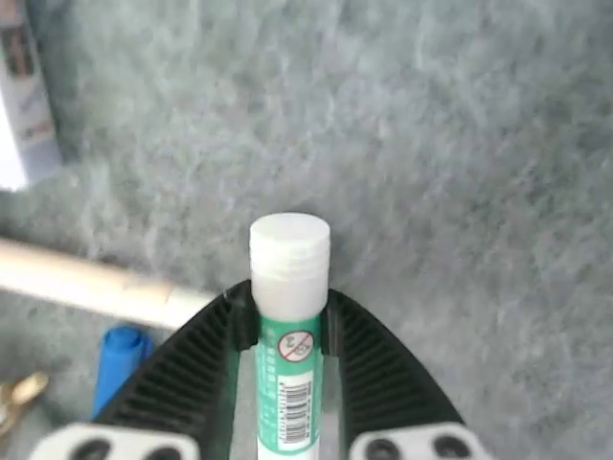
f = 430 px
From the viewpoint of this photo, the green glue stick near (x=290, y=250) is 10.5 cm away.
Measured in 3D, the distance from the green glue stick near (x=290, y=250) to point (x=320, y=261) is 0.9 cm.
Seen from the camera, point (x=320, y=261) lies at a depth of 11.0 cm.
The camera is separated from point (x=382, y=235) by 12.2 cm.
From the lens, point (x=62, y=38) is about 10.3 cm away.
The distance between the lens and point (x=23, y=110) is 10.0 cm.
The photo places point (x=322, y=73) at a depth of 10.4 cm.
